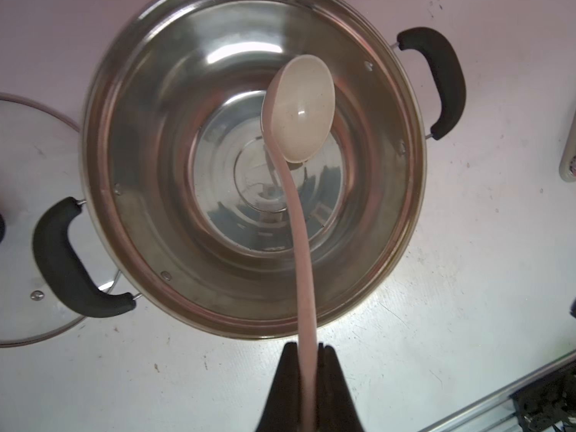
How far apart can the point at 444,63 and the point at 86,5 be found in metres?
0.362

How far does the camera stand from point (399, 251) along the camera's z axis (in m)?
0.216

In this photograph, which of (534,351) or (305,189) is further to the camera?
(534,351)

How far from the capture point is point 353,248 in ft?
0.873

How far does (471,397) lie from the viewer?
0.364m

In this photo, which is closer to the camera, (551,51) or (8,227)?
(8,227)

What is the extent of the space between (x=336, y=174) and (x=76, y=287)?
267 mm

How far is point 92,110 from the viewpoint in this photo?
0.192m

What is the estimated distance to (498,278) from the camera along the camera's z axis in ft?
1.154

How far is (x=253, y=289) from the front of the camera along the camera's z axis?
0.260 meters

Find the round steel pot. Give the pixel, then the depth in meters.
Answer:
(133,188), 0.227 meters

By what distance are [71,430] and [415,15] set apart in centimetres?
63.3

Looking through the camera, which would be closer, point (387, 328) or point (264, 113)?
point (264, 113)

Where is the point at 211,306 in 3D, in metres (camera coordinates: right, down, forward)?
(-0.063, 0.071, 0.222)

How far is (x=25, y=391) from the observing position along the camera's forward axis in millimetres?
321

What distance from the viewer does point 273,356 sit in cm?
34.0

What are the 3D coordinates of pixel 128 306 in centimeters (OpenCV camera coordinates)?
(-11.7, 6.3, 20.3)

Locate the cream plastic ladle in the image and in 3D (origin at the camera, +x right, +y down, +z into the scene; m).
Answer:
[298, 112], at (0.011, -0.093, 0.247)

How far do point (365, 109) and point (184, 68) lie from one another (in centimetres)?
17.0
